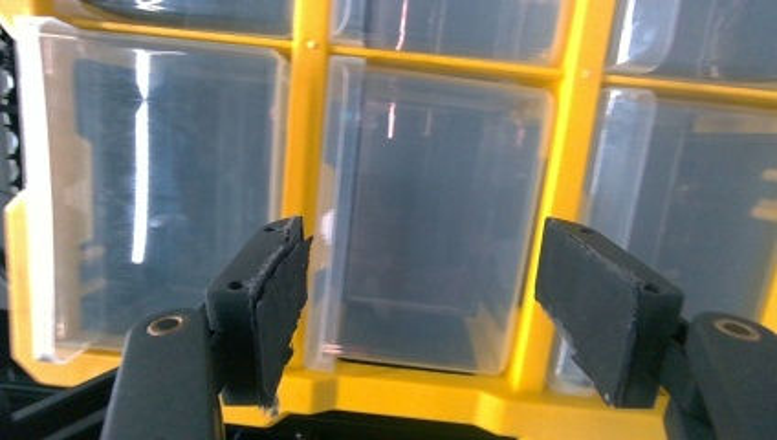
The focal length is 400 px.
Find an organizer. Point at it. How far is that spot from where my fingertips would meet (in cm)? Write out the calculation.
Where the fingertips would meet: at (422, 246), depth ≈ 11.4 cm
Organizer: at (153, 114), depth ≈ 14.3 cm
Ahead = object depth - fingertip depth = 14.3 - 11.4 = 2.9 cm
Right of the fingertips ≈ -9.5 cm
Down from the fingertips ≈ -4.6 cm
Distance = √(ahead² + right² + down²) = √(2.9² + (-9.5)² + (-4.6)²) = 10.9 cm
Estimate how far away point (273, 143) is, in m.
0.14
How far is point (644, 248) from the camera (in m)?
0.15
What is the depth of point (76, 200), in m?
0.15
